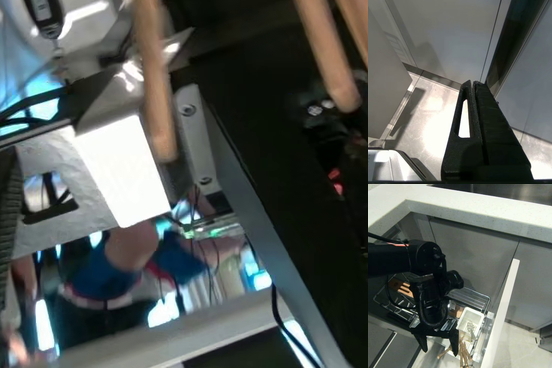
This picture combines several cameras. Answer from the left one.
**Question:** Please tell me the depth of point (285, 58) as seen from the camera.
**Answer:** 35.2 centimetres.

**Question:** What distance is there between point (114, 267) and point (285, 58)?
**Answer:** 110.5 centimetres.

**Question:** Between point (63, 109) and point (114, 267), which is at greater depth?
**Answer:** Point (114, 267).

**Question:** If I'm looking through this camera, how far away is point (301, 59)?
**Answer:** 35.0 centimetres.

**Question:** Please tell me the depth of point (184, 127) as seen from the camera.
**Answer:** 37.1 centimetres.

